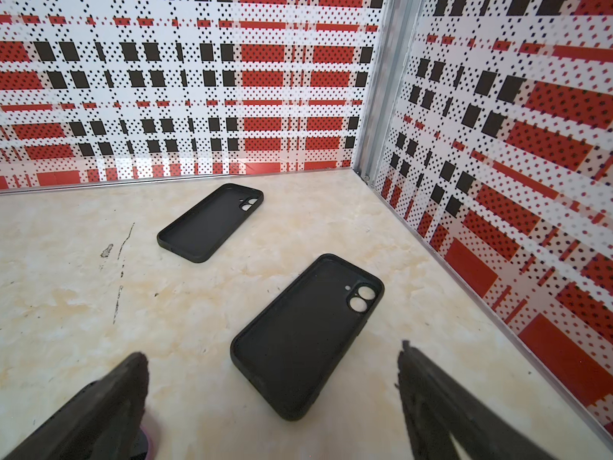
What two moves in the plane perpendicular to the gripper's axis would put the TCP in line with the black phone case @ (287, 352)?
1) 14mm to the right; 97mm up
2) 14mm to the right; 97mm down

2

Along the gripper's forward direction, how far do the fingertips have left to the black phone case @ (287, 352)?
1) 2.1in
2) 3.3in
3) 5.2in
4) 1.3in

2

